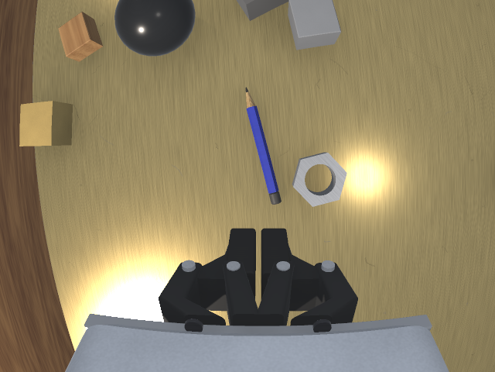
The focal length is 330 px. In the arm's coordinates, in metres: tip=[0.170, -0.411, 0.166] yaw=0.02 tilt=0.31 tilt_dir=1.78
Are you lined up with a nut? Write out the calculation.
Nut: at (333, 186)
Spot straight below the gripper: (268, 195)
Error right in the image ≈ 0.053 m
Error up in the image ≈ 0.010 m
Image right, in the arm's axes = (cos(yaw), sin(yaw)) = (cos(0.02), sin(0.02)) = (1.000, 0.020)
Image up, in the arm's axes = (-sin(yaw), cos(yaw)) = (-0.020, 1.000)
Move = error right × image right + error up × image up = 0.053 × (1.000, 0.020) + 0.010 × (-0.020, 1.000) = (0.053, 0.011) m
New position = tip + move = (0.170, -0.411) + (0.053, 0.011) = (0.223, -0.400) m
Length of the move = √(0.053² + 0.011²) = 0.054 m
Lined up (within 0.02 m)? 0.054 ≥ 0.02, so no
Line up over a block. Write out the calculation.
Block: at (46, 124)
Spot straight below the gripper: (268, 195)
Error right in the image ≈ -0.199 m
Error up in the image ≈ 0.066 m
Image right, in the arm's axes = (cos(yaw), sin(yaw)) = (cos(0.02), sin(0.02)) = (1.000, 0.020)
Image up, in the arm's axes = (-sin(yaw), cos(yaw)) = (-0.020, 1.000)
Move = error right × image right + error up × image up = -0.199 × (1.000, 0.020) + 0.066 × (-0.020, 1.000) = (-0.200, 0.062) m
New position = tip + move = (0.170, -0.411) + (-0.200, 0.062) = (-0.030, -0.349) m
Length of the move = √((-0.200)² + 0.062²) = 0.209 m
Already lined up (within 0.02 m)? 0.209 ≥ 0.02, so no
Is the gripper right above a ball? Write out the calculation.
Ball: at (154, 25)
Spot straight below the gripper: (268, 195)
Error right in the image ≈ -0.080 m
Error up in the image ≈ 0.131 m
Image right, in the arm's axes = (cos(yaw), sin(yaw)) = (cos(0.02), sin(0.02)) = (1.000, 0.020)
Image up, in the arm's axes = (-sin(yaw), cos(yaw)) = (-0.020, 1.000)
Move = error right × image right + error up × image up = -0.080 × (1.000, 0.020) + 0.131 × (-0.020, 1.000) = (-0.083, 0.129) m
New position = tip + move = (0.170, -0.411) + (-0.083, 0.129) = (0.087, -0.282) m
Length of the move = √((-0.083)² + 0.129²) = 0.153 m
Lined up (within 0.02 m)? 0.153 ≥ 0.02, so no
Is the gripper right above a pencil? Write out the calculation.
Pencil: at (262, 150)
Spot straight below the gripper: (268, 195)
Error right in the image ≈ -0.004 m
Error up in the image ≈ 0.037 m
Image right, in the arm's axes = (cos(yaw), sin(yaw)) = (cos(0.02), sin(0.02)) = (1.000, 0.020)
Image up, in the arm's axes = (-sin(yaw), cos(yaw)) = (-0.020, 1.000)
Move = error right × image right + error up × image up = -0.004 × (1.000, 0.020) + 0.037 × (-0.020, 1.000) = (-0.005, 0.037) m
New position = tip + move = (0.170, -0.411) + (-0.005, 0.037) = (0.165, -0.374) m
Length of the move = √((-0.005)² + 0.037²) = 0.037 m
Lined up (within 0.02 m)? 0.037 ≥ 0.02, so no
